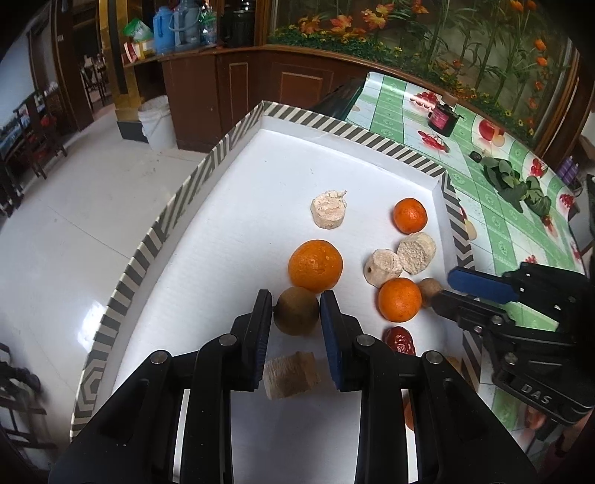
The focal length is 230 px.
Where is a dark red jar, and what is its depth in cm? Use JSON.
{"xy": [443, 119], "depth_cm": 34.4}
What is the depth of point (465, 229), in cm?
16.5
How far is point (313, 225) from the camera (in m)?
0.181
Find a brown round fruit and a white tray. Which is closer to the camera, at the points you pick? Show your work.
Brown round fruit: at (296, 311), depth ≈ 11.6 cm
White tray: at (208, 164), depth ≈ 15.6 cm
Depths: 11.6 < 15.6
Closer: brown round fruit
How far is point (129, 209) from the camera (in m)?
1.109
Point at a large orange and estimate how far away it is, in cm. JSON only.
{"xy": [315, 265], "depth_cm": 13.2}
